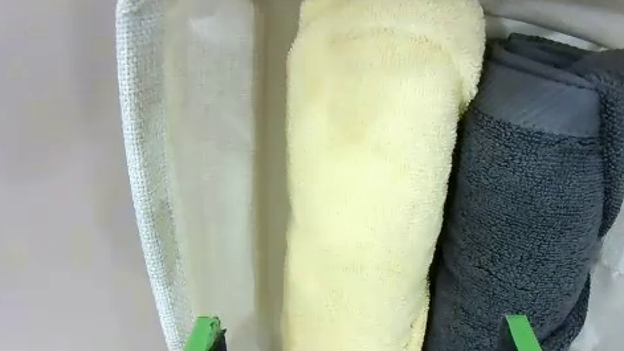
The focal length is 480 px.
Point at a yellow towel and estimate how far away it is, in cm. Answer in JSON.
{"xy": [386, 56], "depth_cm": 17.6}
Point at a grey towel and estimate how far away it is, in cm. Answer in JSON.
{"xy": [554, 119], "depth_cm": 17.1}
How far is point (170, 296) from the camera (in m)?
0.153
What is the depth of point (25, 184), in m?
0.256
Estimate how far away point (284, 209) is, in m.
0.267
